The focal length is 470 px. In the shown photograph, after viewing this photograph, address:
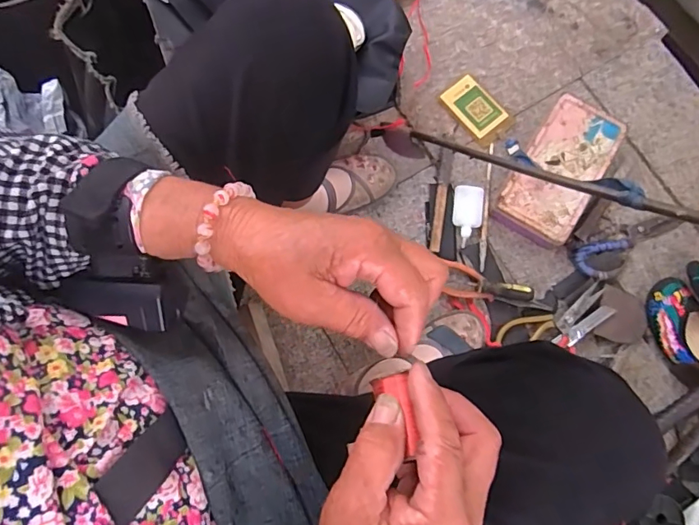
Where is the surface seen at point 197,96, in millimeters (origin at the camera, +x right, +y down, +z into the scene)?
(-103, -112, 322)

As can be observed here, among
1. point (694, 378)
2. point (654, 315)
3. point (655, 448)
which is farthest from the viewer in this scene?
point (654, 315)

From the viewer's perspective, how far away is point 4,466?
191 millimetres

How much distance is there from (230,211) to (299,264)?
0.163ft

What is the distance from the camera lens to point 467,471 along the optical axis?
0.237m

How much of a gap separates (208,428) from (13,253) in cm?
14.7

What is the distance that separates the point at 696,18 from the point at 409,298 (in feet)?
0.854

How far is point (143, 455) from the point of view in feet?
0.784

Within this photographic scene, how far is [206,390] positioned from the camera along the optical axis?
29.1cm

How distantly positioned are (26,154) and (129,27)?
365mm

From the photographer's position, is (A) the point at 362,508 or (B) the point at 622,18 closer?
(A) the point at 362,508

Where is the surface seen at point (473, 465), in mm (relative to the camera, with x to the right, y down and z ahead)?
(62, 102, 238)

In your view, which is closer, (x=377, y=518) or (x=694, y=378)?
(x=377, y=518)

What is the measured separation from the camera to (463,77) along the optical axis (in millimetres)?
760

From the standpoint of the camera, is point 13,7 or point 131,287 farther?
point 13,7

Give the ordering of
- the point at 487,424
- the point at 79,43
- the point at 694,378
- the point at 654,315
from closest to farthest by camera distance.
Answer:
the point at 487,424 → the point at 79,43 → the point at 694,378 → the point at 654,315

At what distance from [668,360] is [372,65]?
0.590 m

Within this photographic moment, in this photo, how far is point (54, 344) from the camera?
254 mm

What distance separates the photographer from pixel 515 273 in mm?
714

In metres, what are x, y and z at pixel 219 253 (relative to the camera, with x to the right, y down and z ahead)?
(-0.069, -0.005, 0.250)

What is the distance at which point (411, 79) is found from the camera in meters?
0.764

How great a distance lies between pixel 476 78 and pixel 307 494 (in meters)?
0.682

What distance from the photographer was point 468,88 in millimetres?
759
